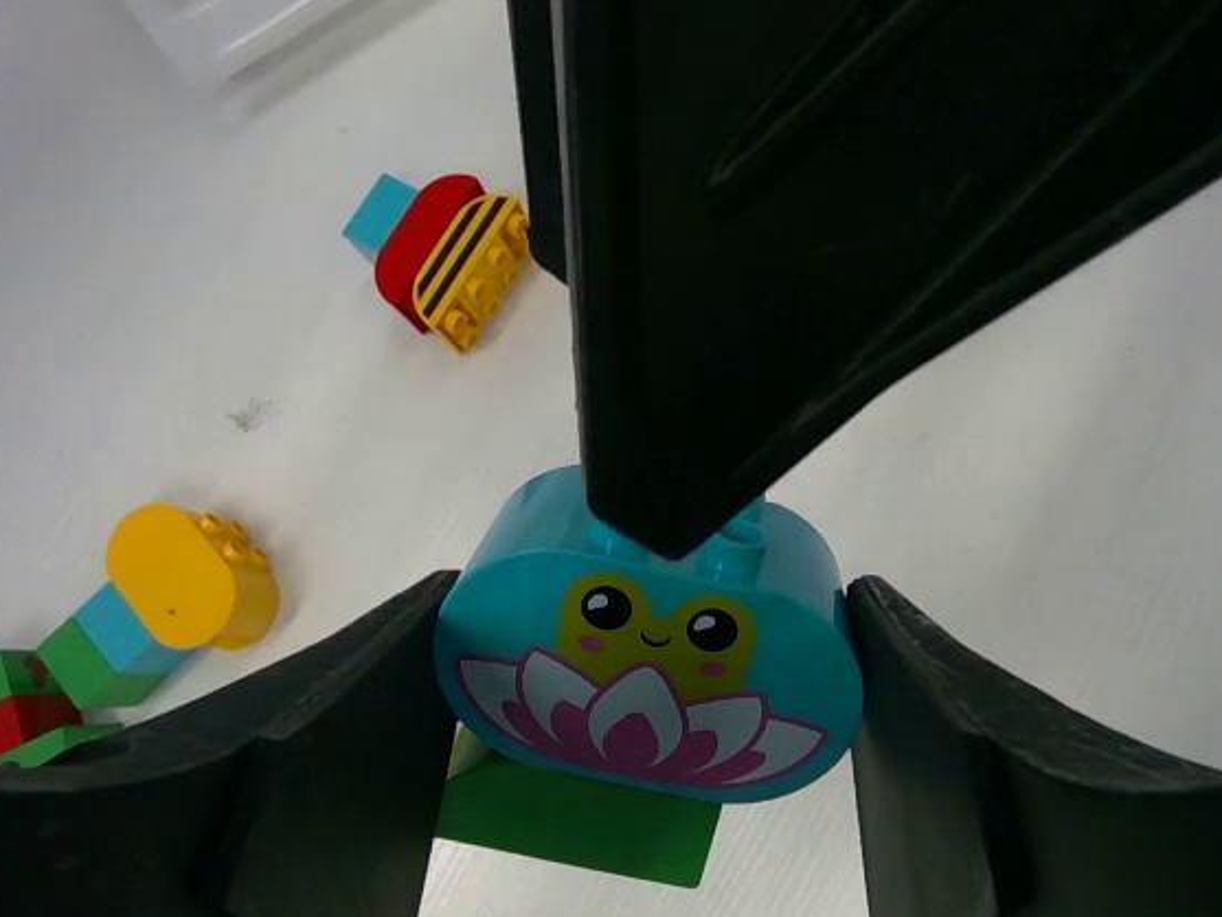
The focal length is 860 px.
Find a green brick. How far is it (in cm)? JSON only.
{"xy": [69, 654], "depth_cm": 32.1}
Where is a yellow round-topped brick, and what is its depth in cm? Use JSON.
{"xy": [200, 589], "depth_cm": 32.2}
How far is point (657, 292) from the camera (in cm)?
6.8
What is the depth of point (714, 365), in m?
0.073
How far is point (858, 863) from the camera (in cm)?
31.1
